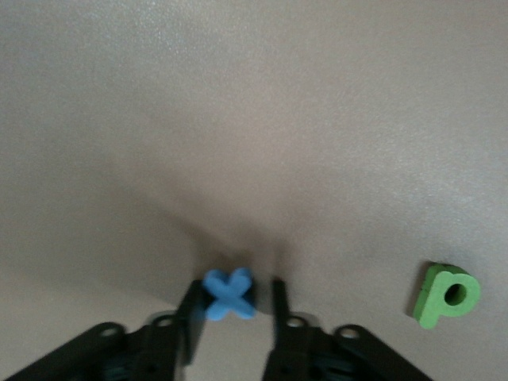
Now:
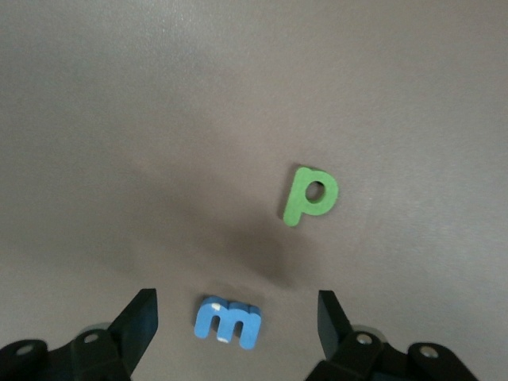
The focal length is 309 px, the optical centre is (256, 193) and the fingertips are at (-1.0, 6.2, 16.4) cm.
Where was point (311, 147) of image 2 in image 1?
[446, 245]
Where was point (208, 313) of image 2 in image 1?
out of view
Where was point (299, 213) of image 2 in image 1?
[437, 316]
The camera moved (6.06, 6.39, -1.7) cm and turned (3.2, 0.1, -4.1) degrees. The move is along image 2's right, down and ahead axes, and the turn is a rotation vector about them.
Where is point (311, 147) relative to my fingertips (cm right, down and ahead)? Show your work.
In image 1: (446, 245)
Lens distortion: small
Without the rotation = (446, 245) rotated by (-3.2, -0.1, 4.1) degrees = (443, 277)
Shift in x = 443 - 311 = 132 px
Pixels from centre = 443 - 256 = 187 px
Depth = (focal length * move right - pixels from centre * move ahead) / shift = (309 * 6.06 - 187 * (-1.7)) / 132 = (1872.54 - (-317.9)) / 132 = 2190.44 / 132 = 16.6 cm
Right of the camera = (x - centre x) * depth / focal length = (311 - 256) * 16.6 / 309 = 3.0 cm
Down from the camera = (y - centre y) * depth / focal length = (147 - 193) * 16.6 / 309 = -2.5 cm
Offset = (right, down, depth) - fingertips = (3.0, -2.5, 16.6) - (-1.0, 6.2, 16.4) = (4.0, -8.7, 0.2) cm
Would closing now pinch that exact spot? no
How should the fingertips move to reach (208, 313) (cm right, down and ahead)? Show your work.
In image 1: out of view, so can't triangulate
Estimated depth: about 17.5 cm
Right of the camera = (x - centre x) * depth / focal length = (208 - 256) * 17.5 / 309 = -2.7 cm
Down from the camera = (y - centre y) * depth / focal length = (313 - 193) * 17.5 / 309 = 6.8 cm
Offset = (right, down, depth) - fingertips = (-2.7, 6.8, 17.5) - (-1.0, 6.2, 16.4) = (-1.7, 0.6, 1.1) cm
Would closing now pinch that exact spot? maybe
